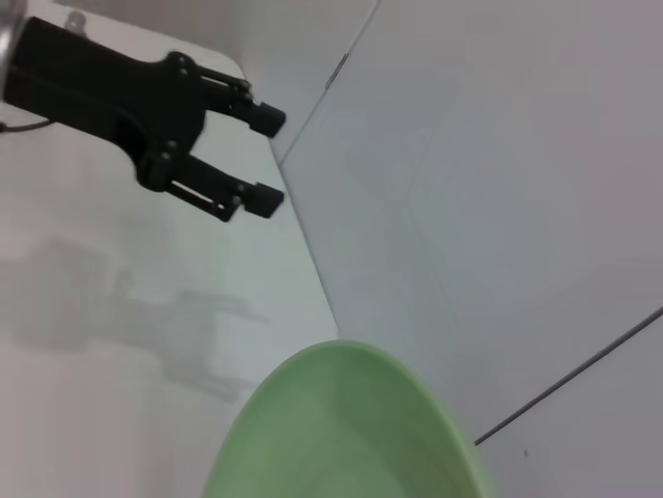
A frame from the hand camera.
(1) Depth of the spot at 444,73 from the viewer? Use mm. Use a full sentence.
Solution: The spot at 444,73 appears at a camera distance of 531 mm.
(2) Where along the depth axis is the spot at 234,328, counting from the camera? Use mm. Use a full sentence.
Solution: The spot at 234,328 has a depth from the camera of 555 mm.
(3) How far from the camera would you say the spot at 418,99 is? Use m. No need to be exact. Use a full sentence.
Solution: From where the picture was taken, the spot at 418,99 is about 0.56 m away.
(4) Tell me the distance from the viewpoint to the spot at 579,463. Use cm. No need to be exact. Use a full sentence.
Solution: The estimated depth of the spot at 579,463 from the camera is 40 cm.
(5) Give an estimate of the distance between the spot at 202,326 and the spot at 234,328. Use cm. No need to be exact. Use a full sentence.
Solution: A straight line from the spot at 202,326 to the spot at 234,328 would be 3 cm long.
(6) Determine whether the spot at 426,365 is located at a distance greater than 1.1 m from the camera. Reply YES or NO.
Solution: NO.
